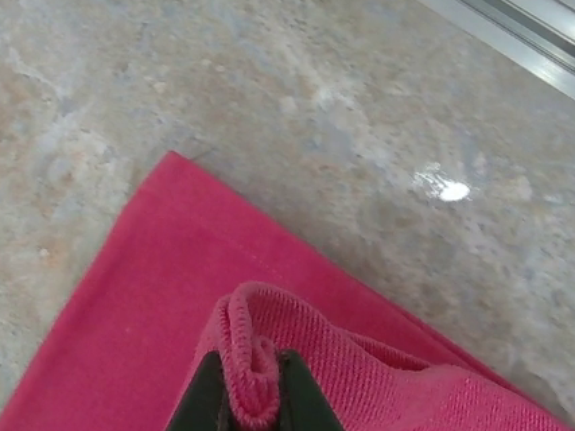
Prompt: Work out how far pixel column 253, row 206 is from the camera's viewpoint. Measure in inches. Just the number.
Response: 8.2

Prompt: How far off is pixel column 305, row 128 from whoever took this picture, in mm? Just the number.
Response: 205

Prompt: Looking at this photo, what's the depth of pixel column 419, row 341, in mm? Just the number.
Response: 190

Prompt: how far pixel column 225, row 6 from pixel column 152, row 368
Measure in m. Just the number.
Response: 0.152

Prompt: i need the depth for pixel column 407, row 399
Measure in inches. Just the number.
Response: 6.8

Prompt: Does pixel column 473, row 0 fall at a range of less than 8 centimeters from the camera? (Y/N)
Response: N

